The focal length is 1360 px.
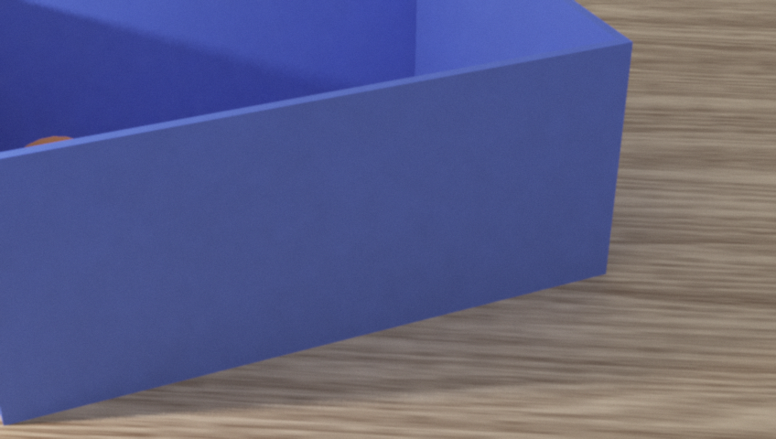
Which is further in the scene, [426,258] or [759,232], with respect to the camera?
[759,232]

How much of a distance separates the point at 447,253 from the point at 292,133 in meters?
0.14

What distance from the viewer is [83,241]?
736 millimetres

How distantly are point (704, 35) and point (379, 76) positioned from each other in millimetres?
332

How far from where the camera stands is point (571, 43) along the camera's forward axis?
88.0cm

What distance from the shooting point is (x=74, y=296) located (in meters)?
0.75

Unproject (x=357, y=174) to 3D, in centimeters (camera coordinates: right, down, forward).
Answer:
(-1.8, -2.6, 78.9)

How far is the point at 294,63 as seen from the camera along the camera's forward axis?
1076 mm

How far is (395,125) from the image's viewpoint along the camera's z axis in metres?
0.78

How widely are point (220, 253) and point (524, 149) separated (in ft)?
0.65

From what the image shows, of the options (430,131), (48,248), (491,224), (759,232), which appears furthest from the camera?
(759,232)

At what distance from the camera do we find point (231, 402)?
0.79 m

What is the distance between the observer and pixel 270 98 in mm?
1083

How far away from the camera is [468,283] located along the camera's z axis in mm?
867

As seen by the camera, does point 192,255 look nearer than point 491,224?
Yes

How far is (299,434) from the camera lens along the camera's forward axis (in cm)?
77.1

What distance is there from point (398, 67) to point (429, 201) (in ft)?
1.05

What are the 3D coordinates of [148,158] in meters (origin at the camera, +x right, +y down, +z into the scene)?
(-0.128, -0.033, 0.728)

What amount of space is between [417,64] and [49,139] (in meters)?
0.34

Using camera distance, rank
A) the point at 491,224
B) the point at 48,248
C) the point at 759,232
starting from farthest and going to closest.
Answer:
1. the point at 759,232
2. the point at 491,224
3. the point at 48,248

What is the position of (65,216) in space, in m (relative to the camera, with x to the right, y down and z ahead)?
(-0.172, -0.002, 0.724)

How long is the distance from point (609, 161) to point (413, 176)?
140 millimetres
